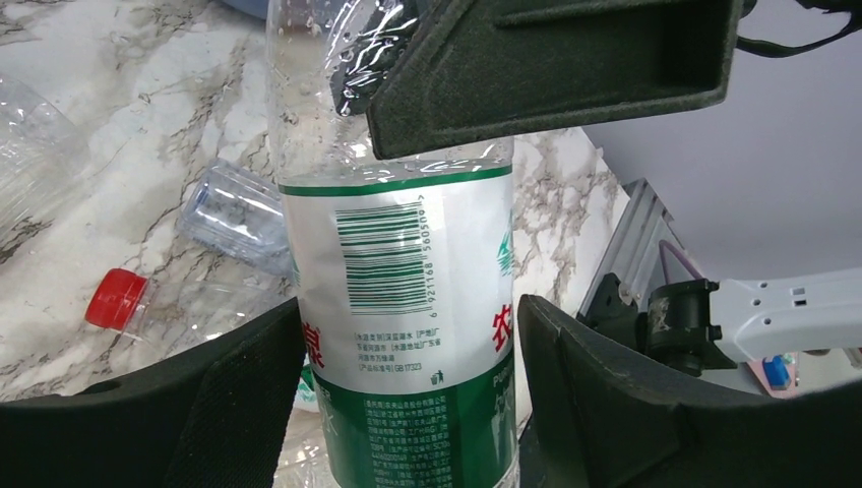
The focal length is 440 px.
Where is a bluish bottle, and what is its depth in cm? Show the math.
Position in the image: (234, 214)
Endpoints: (231, 256), (264, 180)
Size in the image = √((264 − 231)² + (256 − 180)²) = 83 px
True size ≈ 6.3 cm
Distance from the camera = focal length × true size / size in the image = 440 × 6.3 / 83 = 33.4 cm
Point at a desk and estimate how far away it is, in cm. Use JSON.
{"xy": [132, 122], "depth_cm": 29.3}
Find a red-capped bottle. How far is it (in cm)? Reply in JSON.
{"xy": [116, 297], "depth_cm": 22.8}
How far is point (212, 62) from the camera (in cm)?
33.7
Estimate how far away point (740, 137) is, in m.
0.59
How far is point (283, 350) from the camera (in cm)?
12.2
